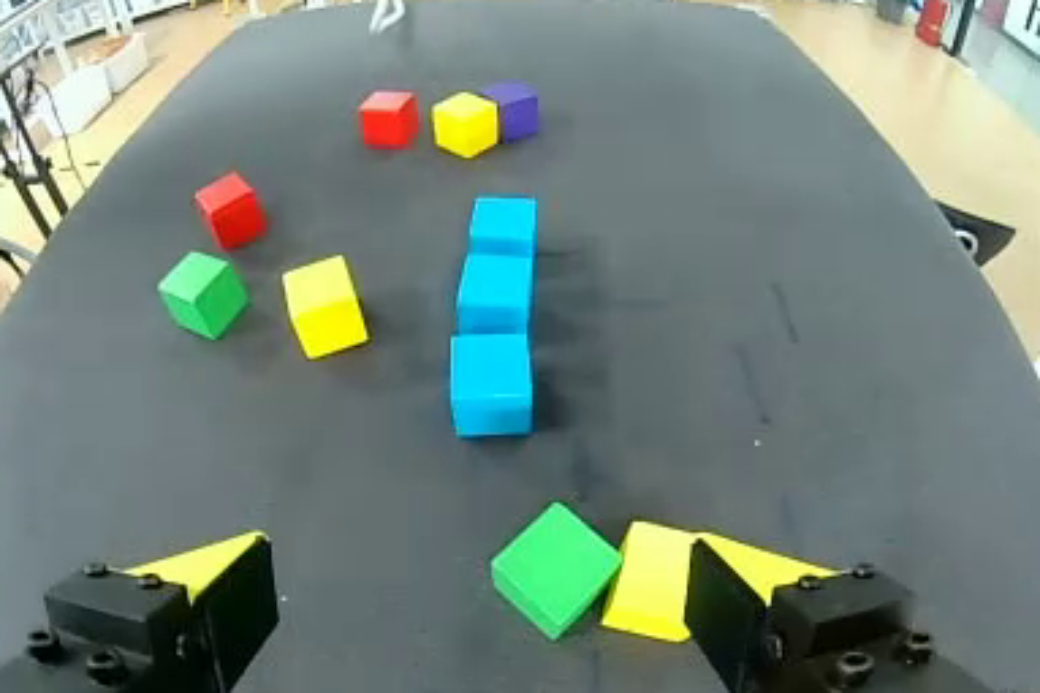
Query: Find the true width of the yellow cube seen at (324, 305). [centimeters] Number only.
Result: 3.0
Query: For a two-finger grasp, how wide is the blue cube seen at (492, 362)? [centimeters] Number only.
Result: 2.9
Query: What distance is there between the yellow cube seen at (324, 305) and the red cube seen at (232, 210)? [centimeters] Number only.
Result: 11.5
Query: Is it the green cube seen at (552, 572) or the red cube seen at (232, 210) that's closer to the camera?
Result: green cube
